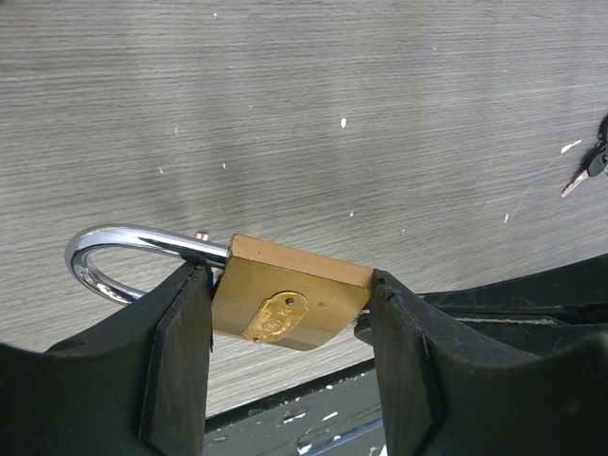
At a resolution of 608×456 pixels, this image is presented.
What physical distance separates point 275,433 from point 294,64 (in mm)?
266

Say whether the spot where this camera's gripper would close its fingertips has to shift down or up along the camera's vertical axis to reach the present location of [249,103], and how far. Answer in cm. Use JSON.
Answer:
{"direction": "up", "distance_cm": 8.9}

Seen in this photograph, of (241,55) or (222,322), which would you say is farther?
(241,55)

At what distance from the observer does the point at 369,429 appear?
0.355 m

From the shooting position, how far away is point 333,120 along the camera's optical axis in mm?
257

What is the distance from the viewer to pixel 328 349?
1.025 feet

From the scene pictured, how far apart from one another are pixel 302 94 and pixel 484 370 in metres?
0.214

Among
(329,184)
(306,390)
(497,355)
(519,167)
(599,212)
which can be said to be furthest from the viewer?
(599,212)

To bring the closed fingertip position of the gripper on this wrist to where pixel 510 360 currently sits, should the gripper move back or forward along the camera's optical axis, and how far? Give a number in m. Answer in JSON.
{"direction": "back", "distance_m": 0.082}

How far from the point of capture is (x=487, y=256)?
1.174 feet

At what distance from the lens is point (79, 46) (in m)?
0.191

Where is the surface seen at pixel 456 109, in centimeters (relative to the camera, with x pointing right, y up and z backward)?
(11.1, 8.6, -29.5)

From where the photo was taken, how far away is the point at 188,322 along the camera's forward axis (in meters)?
0.102

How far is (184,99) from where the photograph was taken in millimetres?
217

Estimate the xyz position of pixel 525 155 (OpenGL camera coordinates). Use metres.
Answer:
(0.186, 0.061, -0.340)

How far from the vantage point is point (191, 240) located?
0.423 feet

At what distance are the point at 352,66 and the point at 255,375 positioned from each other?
218 mm

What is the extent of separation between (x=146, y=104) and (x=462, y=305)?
17.7cm

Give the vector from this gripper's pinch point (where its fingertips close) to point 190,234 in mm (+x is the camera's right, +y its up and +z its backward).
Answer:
(-65, 15, -92)

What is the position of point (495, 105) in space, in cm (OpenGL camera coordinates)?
(14.6, 9.3, -30.9)

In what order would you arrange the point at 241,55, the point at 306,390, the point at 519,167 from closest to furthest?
the point at 241,55, the point at 306,390, the point at 519,167

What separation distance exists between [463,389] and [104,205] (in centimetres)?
20.5

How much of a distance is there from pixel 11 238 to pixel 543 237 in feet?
1.356

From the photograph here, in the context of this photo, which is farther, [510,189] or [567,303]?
[510,189]

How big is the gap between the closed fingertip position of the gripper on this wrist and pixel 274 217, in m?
0.115

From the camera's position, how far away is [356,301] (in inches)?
5.55

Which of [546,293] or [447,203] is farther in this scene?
[447,203]
